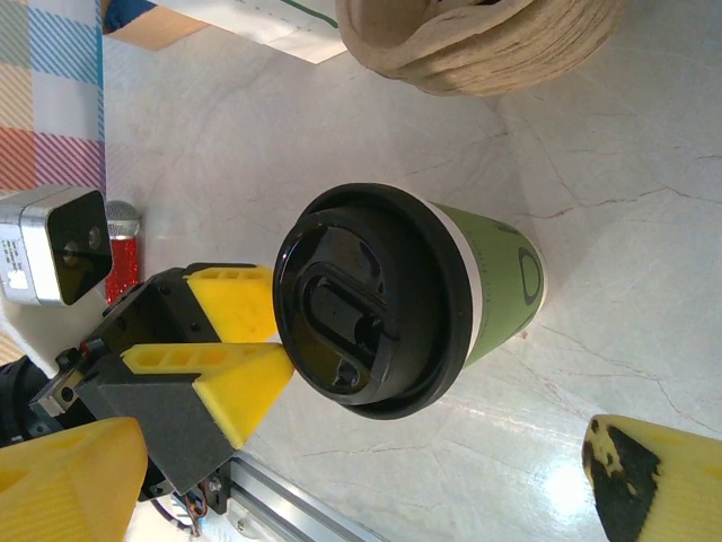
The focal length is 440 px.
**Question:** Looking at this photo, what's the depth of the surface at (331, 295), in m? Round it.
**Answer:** 0.15 meters.

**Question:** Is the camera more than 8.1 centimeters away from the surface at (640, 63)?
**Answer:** Yes.

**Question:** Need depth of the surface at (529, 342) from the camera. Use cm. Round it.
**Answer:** 24 centimeters.

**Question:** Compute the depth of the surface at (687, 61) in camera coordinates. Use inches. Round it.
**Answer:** 7 inches.

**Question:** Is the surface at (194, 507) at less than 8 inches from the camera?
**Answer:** No.

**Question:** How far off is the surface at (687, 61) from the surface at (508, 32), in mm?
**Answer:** 96 millimeters.

